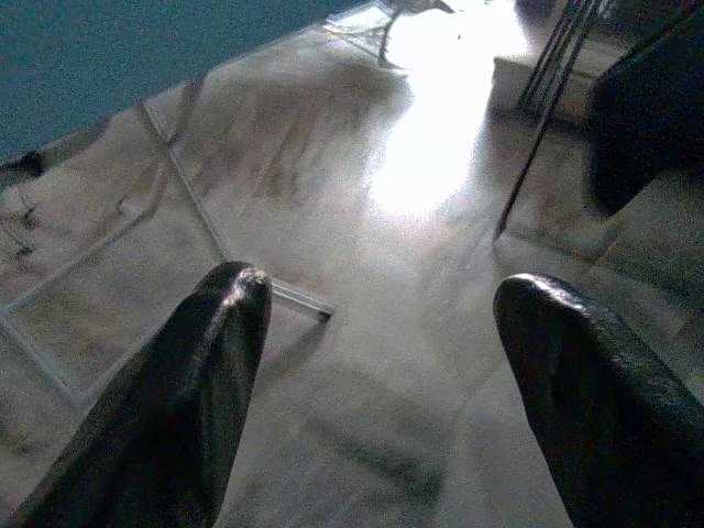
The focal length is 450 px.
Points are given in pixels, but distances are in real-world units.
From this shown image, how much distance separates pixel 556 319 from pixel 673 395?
0.072 feet

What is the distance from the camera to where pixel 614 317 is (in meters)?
0.07

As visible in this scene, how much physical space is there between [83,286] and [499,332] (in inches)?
39.72

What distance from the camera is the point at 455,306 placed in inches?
40.19

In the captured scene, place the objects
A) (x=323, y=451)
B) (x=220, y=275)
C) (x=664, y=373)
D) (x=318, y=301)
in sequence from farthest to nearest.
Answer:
(x=318, y=301) > (x=323, y=451) > (x=220, y=275) > (x=664, y=373)

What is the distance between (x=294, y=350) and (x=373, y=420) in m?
0.21

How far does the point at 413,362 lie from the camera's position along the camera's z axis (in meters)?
0.91

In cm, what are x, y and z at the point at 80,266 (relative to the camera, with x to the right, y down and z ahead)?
(-58.6, 0.5, 95.1)

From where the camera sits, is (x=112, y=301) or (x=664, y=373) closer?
(x=664, y=373)

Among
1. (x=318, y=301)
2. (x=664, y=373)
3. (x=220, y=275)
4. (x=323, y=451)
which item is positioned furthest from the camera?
(x=318, y=301)

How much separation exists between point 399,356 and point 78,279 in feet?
2.25

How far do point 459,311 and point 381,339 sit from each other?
0.20 metres

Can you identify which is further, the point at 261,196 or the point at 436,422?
the point at 261,196

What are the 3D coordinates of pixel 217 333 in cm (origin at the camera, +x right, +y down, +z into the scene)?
(-2.1, 1.1, 6.9)

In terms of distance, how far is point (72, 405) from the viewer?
2.536 ft

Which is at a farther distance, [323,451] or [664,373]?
[323,451]

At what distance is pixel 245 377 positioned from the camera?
0.274 ft

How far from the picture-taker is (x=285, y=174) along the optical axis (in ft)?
4.14

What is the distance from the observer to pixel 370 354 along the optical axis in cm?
90.9

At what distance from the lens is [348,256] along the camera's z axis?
1075 millimetres

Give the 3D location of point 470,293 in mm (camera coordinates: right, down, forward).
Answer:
(272, 67, 1053)

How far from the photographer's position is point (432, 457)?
80.4 centimetres
